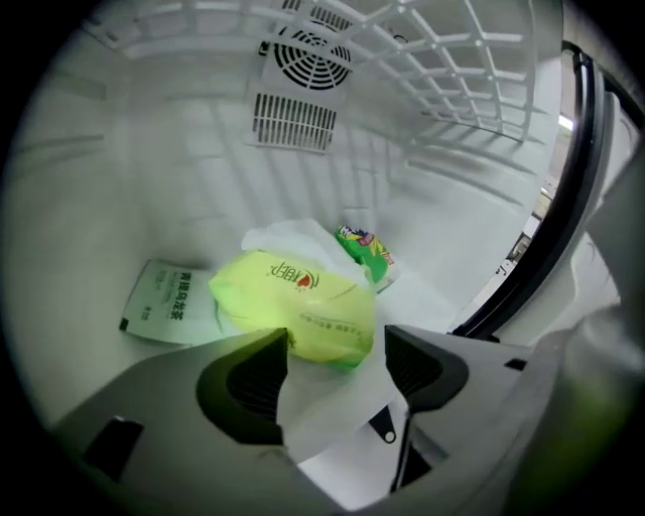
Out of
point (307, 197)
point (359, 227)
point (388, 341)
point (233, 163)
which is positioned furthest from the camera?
point (359, 227)

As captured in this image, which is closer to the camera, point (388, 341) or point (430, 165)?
point (388, 341)

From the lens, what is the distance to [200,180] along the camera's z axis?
101 mm

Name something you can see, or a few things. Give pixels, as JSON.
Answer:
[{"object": "wire shelf", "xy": [454, 70]}, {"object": "leaflet", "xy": [161, 302]}, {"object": "yellow pack", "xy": [297, 302]}]

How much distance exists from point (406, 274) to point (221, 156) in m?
0.284

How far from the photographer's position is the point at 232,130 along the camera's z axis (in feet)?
0.304

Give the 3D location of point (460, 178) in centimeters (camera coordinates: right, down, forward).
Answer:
(17.8, -10.7, 15.7)

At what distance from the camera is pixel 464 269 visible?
0.177 meters

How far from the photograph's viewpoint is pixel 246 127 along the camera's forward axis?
9.7 cm

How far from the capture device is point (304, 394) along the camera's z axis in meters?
0.095

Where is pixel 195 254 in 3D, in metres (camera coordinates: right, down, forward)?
(-0.141, -0.003, 0.130)

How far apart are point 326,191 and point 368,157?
7.4 cm

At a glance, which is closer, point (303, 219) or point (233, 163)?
point (233, 163)

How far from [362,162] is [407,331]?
0.194m

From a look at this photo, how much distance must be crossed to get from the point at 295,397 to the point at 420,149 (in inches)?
12.96

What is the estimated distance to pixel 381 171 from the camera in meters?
0.198

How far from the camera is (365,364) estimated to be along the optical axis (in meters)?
0.127

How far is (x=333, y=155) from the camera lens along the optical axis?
15.5 centimetres
